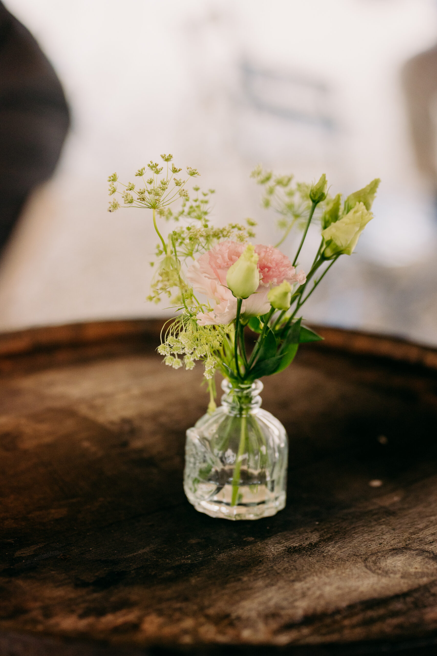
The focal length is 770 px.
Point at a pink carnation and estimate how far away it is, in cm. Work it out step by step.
Position in the image: (223, 296)
Opposite edges: (194, 290), (302, 272)
Apparent size = sqrt((302 - 194)**2 + (290 - 272)**2) = 109 px
Physical size ~ 7.7 cm
Depth = focal length * physical size / apparent size = 770 * 7.7 / 109 = 54.4 cm
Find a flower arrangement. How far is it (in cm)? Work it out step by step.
Position in the image: (234, 304)
Opposite edges: (231, 517), (257, 168)
Apparent size = sqrt((257 - 231)**2 + (517 - 168)**2) = 350 px
Physical size ~ 26.7 cm
Depth = focal length * physical size / apparent size = 770 * 26.7 / 350 = 58.7 cm
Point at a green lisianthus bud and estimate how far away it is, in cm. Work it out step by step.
Position in the image: (345, 232)
Opposite edges: (324, 258), (365, 208)
Apparent size = sqrt((365 - 324)**2 + (258 - 208)**2) = 65 px
Physical size ~ 4.6 cm
Depth = focal length * physical size / apparent size = 770 * 4.6 / 65 = 54.5 cm
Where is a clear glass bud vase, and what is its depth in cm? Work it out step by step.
Position in the image: (237, 458)
Opposite edges: (233, 519), (242, 385)
Apparent size = sqrt((242 - 233)**2 + (519 - 385)**2) = 134 px
Physical size ~ 10.6 cm
Depth = focal length * physical size / apparent size = 770 * 10.6 / 134 = 60.9 cm
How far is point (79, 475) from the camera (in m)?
0.678
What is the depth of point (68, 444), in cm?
73.2
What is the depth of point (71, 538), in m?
0.584
